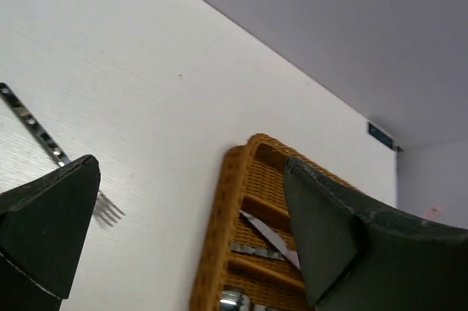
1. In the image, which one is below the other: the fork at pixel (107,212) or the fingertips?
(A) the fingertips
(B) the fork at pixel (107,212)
B
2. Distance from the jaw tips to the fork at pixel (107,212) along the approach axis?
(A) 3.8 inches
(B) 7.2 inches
A
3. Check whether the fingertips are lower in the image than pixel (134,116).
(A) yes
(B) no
A
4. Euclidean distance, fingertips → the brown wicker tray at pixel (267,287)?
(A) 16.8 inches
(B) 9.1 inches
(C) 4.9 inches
A
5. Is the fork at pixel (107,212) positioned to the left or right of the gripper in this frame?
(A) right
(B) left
B
